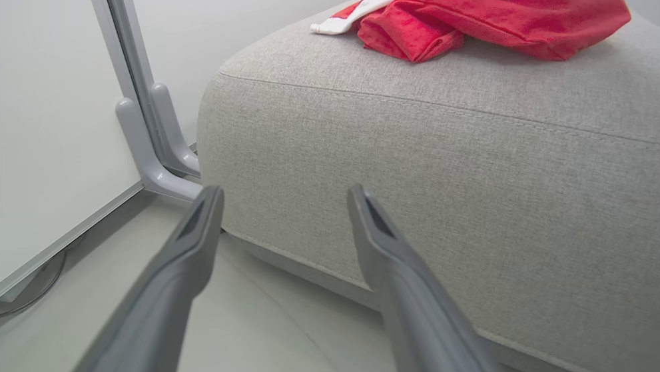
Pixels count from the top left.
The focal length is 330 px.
depth to the spot at (38, 241) (centimeters) ... 45.2
measured depth of the spot at (576, 264) (centimeters) ... 26.1
the red clothing at (487, 1) depth (from camera) (centimeters) ... 26.4
the spot at (174, 180) camera depth (centimeters) ... 62.0
the spot at (632, 368) depth value (centimeters) ... 29.3
farthest of the spot at (445, 13) and the spot at (207, 118) ... spot at (207, 118)
line length the spot at (174, 180) to the red clothing at (487, 1) (centimeters) ... 57.8
depth to the spot at (507, 247) (centimeters) ... 27.8
